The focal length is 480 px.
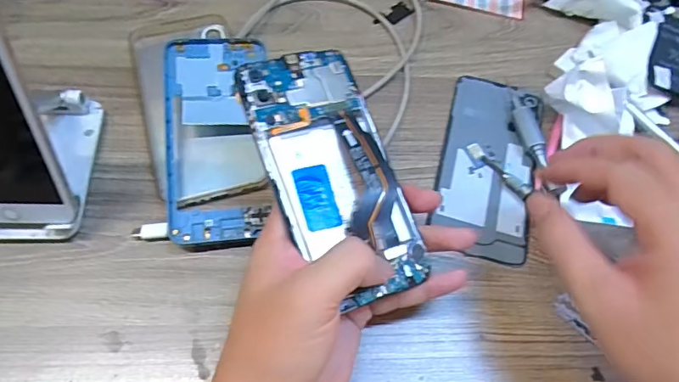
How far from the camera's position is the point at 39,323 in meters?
0.293

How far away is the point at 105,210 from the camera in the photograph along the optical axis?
1.074ft

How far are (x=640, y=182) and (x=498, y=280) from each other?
0.396 ft

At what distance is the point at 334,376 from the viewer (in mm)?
266

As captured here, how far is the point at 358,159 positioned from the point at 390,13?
0.700 ft

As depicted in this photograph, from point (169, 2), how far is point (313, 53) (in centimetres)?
19.2

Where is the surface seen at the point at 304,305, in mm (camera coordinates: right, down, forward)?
(-16, 52, 222)

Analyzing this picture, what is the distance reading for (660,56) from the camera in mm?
402

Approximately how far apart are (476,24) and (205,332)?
342mm

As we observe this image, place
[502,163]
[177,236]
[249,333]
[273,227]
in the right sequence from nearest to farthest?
1. [249,333]
2. [273,227]
3. [177,236]
4. [502,163]

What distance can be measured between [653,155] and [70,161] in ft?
1.182

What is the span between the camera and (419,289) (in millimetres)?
281

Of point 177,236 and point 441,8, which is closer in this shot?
point 177,236

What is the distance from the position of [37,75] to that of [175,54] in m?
0.108

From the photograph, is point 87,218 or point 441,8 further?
point 441,8

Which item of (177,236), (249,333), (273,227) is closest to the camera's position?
(249,333)

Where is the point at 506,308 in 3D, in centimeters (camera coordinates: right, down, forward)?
(11.1, 7.8, 32.1)

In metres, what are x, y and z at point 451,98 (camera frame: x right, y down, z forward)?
(0.092, -0.076, 0.394)

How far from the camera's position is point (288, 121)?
0.282m

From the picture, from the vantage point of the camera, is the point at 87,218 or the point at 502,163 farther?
the point at 502,163

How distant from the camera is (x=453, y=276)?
282 millimetres

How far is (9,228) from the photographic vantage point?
0.308 metres

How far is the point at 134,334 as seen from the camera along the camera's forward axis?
29.5cm
